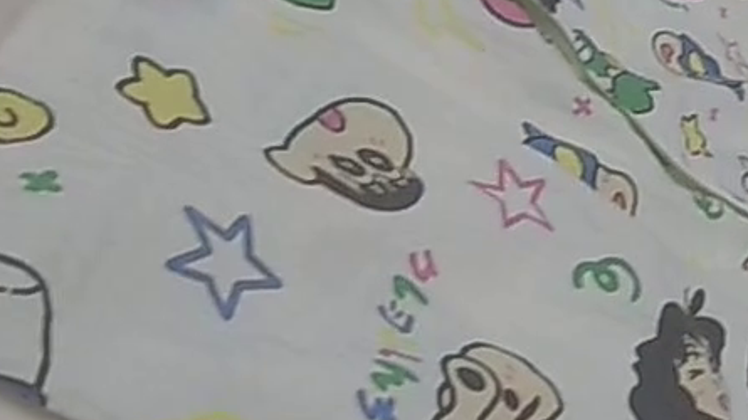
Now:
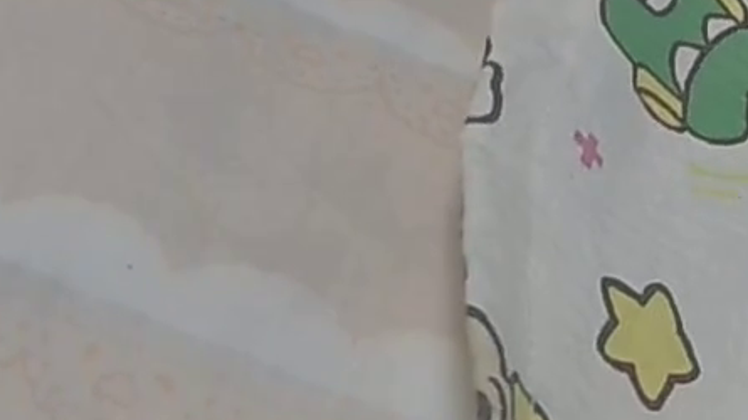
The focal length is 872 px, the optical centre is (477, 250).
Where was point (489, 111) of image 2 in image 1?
out of view
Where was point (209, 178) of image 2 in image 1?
out of view
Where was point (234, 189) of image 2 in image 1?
out of view
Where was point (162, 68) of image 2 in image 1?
out of view
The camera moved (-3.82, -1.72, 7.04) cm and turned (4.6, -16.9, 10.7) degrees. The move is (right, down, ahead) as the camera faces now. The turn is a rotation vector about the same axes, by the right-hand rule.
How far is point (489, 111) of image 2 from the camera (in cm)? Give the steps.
Same point in image 1: out of view, so can't triangulate
Depth: about 15.6 cm
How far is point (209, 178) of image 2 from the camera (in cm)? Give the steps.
Same point in image 1: out of view, so can't triangulate
Depth: about 14.0 cm
